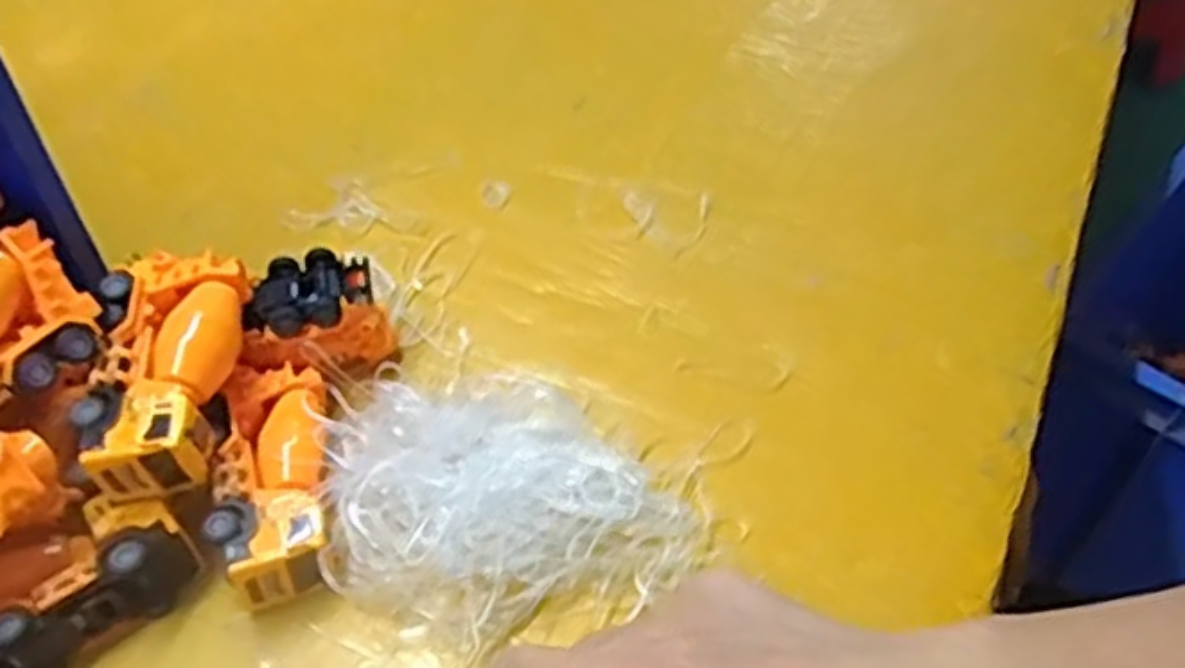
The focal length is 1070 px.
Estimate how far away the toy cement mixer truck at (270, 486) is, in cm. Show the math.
Edge pixels: (273, 370), (272, 605)
Actual size ≈ 9.9 cm
Size in the image = sqrt((273 - 272)^2 + (605 - 370)^2) = 235 px
Depth = focal length * actual size / size in the image = 1070 * 9.9 / 235 = 45.1 cm
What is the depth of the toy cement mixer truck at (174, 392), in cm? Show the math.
Edge pixels: (195, 256), (134, 500)
Actual size ≈ 10.5 cm
Size in the image = sqrt((195 - 134)^2 + (500 - 256)^2) = 252 px
Depth = focal length * actual size / size in the image = 1070 * 10.5 / 252 = 44.6 cm
